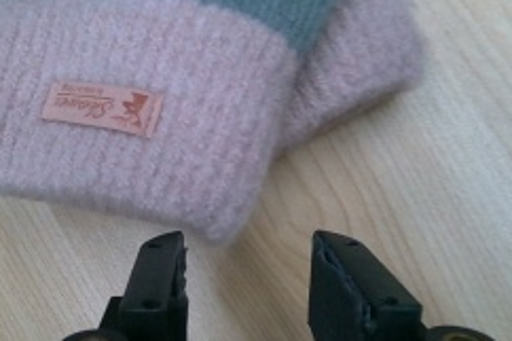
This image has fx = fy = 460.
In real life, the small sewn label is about 2.7 centimeters long.
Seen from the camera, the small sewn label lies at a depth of 10.6 centimeters.
